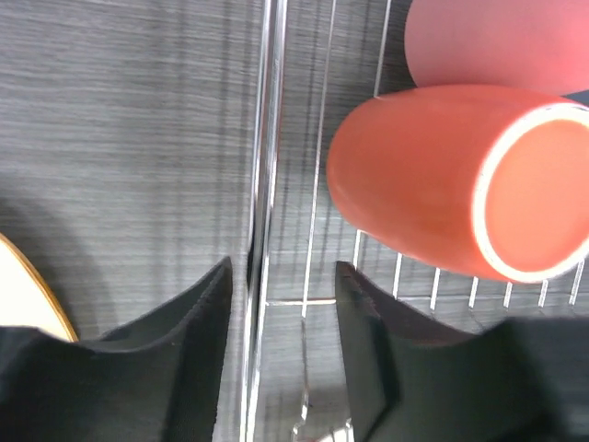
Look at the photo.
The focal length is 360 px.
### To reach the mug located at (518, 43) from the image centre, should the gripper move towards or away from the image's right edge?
Towards

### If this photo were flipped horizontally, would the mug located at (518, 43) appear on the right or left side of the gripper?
Left

